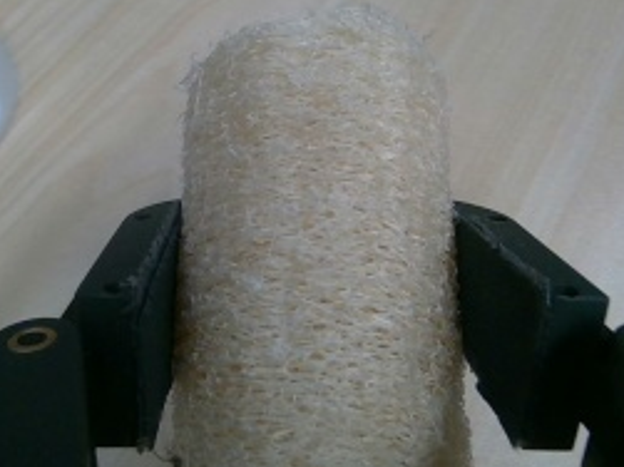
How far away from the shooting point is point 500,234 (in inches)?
3.26

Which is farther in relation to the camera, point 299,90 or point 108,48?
point 108,48

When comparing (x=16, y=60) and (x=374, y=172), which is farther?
(x=16, y=60)

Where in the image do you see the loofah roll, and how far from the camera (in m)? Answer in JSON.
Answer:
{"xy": [316, 247], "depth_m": 0.066}

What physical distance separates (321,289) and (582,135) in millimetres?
132

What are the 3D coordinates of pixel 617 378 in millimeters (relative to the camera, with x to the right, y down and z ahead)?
(35, 17, 67)

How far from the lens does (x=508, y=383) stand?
0.252ft

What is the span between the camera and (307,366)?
6.2cm

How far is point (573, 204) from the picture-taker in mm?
157

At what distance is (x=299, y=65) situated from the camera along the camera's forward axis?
7.2cm

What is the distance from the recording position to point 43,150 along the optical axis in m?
0.151

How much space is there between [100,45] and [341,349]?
0.145m

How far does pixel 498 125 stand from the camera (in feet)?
0.540

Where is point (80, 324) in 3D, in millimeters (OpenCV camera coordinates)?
(-29, 11, 65)

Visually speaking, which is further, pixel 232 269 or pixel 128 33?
pixel 128 33

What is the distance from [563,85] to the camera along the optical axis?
171mm

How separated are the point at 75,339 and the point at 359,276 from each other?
35mm

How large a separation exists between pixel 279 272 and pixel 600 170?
0.430 ft
